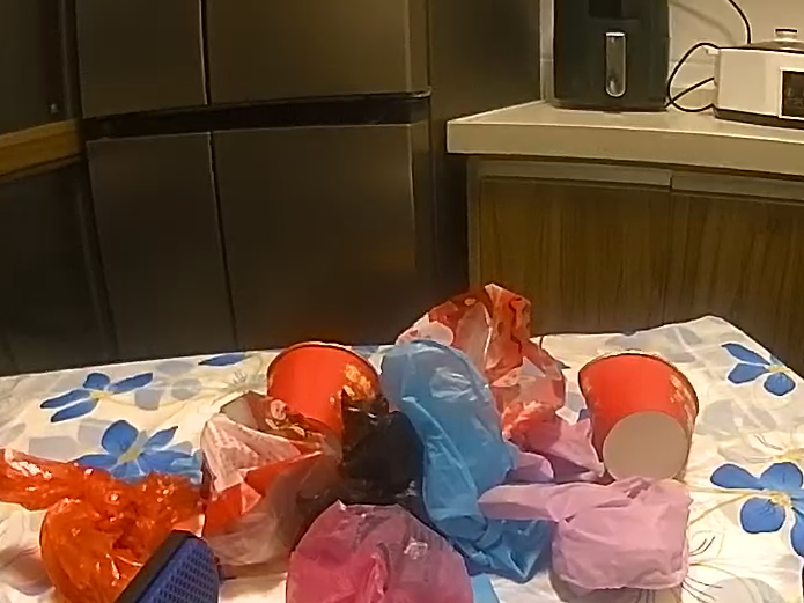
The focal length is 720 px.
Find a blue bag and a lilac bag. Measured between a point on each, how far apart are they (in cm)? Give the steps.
Blue bag: at (455, 442), depth ≈ 33.9 cm
Lilac bag: at (613, 527), depth ≈ 33.5 cm
Difference in the image plane ≈ 8.7 cm
Depth difference = 33.9 - 33.5 = 0.4 cm
Straight-line distance = √(difference in the image plane² + depth difference²) = √(8.7² + 0.4²) = 8.7 cm
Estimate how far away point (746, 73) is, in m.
1.136
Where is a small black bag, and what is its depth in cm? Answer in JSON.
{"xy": [375, 451], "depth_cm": 33.5}
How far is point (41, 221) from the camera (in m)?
1.196
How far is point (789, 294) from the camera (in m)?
1.007
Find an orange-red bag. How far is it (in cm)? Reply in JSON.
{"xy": [94, 508], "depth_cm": 30.5}
